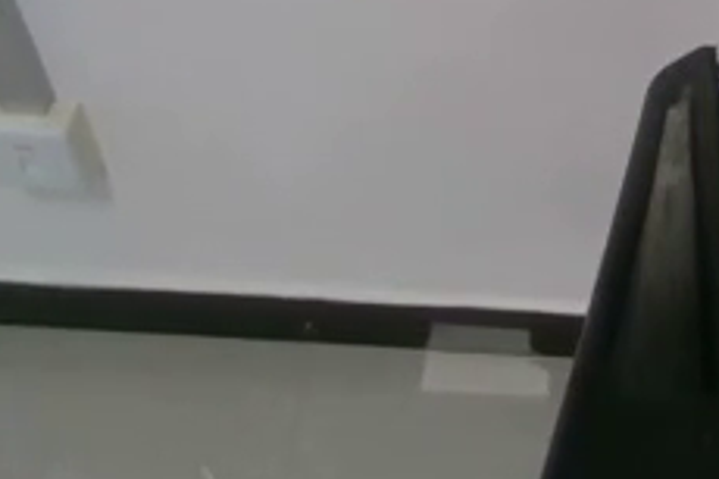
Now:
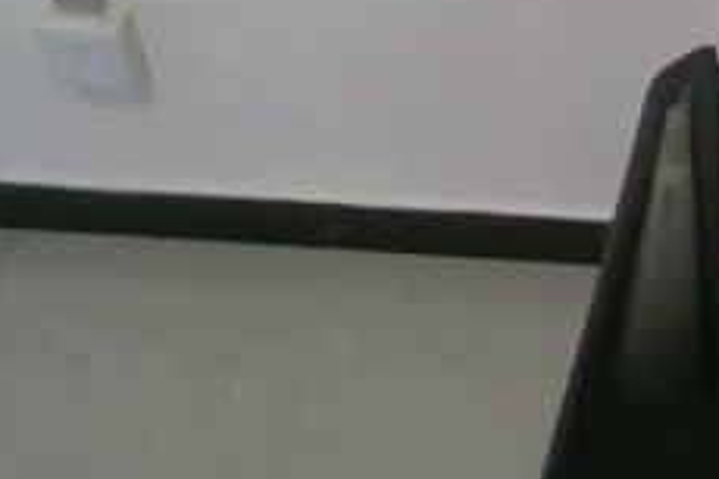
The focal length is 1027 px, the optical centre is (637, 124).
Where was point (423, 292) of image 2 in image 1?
[407, 395]
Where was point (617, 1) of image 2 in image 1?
[618, 98]
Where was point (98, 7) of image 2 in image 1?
[44, 103]
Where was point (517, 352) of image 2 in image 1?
[508, 463]
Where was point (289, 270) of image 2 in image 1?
[261, 371]
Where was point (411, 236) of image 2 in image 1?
[393, 333]
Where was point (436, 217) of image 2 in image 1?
[420, 314]
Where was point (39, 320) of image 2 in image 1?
out of view
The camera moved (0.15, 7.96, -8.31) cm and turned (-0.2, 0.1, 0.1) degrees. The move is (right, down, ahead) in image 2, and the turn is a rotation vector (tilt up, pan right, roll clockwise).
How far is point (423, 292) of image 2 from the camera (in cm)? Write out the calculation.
Match in image 1: (407, 395)
Lens distortion: small
With the camera's turn undone = (407, 395) rotated by (0.2, -0.1, -0.1) degrees = (406, 392)
Disparity in y = 392 − 292 = 100 px
Pixels from centre = 392 − 124 = 268 px
Depth = (focal length × move down − pixels from centre × move ahead) ÷ disparity = (1027 × 7.96 − 268 × (-8.31)) ÷ 100 = (8174.92 − (-2227.08)) ÷ 100 = 10402 ÷ 100 = 104.0 cm
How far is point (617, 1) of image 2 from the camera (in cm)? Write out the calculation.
Match in image 1: (618, 98)
Lens distortion: small
With the camera's turn undone = (618, 98) rotated by (0.2, -0.1, -0.1) degrees = (616, 94)
Disparity in y = 94 − 1 = 93 px
Pixels from centre = 94 − 124 = -30 px
Depth = (focal length × move down − pixels from centre × move ahead) ÷ disparity = (1027 × 7.96 − (-30) × (-8.31)) ÷ 93 = (8174.92 − 249.3) ÷ 93 = 7925.62 ÷ 93 = 85.2 cm
